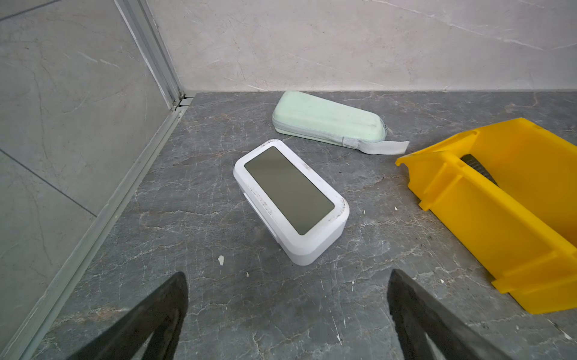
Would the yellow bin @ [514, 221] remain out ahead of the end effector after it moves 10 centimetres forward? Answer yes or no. No.
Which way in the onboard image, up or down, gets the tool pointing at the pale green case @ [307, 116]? Up.
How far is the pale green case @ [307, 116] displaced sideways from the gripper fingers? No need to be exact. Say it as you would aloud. Right three centimetres.
